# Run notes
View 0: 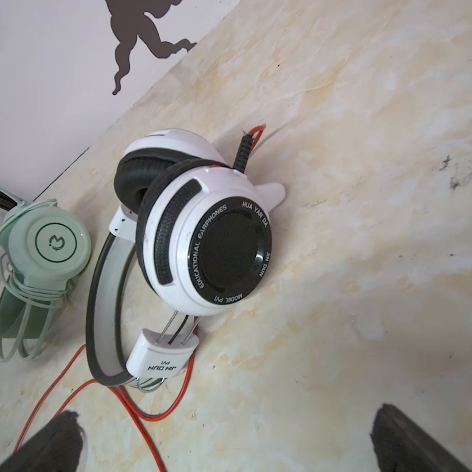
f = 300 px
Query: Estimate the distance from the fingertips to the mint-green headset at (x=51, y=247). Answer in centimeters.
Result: 39.2 centimeters
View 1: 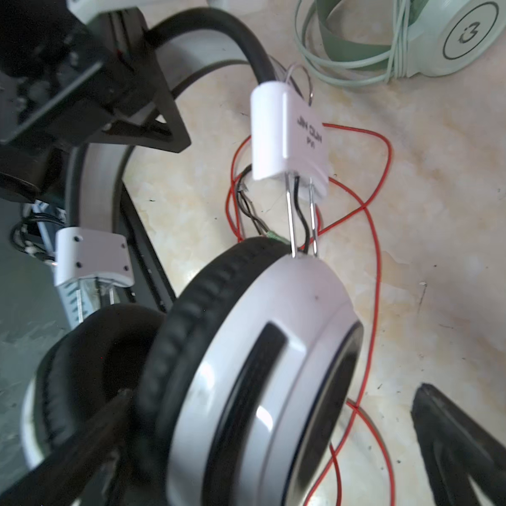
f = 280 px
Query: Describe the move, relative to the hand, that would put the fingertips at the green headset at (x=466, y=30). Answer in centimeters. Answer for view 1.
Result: right 19.0 centimeters; up 13.4 centimeters; forward 27.0 centimeters
